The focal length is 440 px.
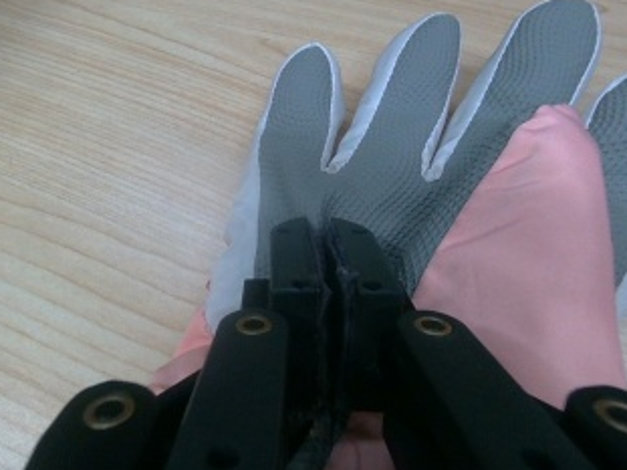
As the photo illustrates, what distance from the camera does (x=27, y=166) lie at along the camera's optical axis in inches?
5.87

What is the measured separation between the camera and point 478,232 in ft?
0.361

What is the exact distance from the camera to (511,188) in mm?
111

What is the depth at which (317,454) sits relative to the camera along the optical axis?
0.264ft

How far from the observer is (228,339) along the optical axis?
66mm

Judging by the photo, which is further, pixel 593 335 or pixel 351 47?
pixel 351 47

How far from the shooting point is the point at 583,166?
104 mm

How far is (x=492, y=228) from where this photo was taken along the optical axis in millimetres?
108

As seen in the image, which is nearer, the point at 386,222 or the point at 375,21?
the point at 386,222

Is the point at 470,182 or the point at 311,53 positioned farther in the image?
the point at 311,53

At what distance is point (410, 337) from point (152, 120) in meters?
0.130

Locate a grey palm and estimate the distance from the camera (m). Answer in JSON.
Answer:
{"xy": [392, 166], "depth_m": 0.129}

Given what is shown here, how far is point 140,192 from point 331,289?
88 mm

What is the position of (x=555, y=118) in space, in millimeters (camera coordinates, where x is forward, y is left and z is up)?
(115, -60, 29)

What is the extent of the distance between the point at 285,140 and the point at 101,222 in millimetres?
67

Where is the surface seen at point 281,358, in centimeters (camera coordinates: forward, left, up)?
(6.3, 0.5, -1.8)

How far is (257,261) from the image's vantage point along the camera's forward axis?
102 millimetres

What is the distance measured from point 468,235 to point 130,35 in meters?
0.157
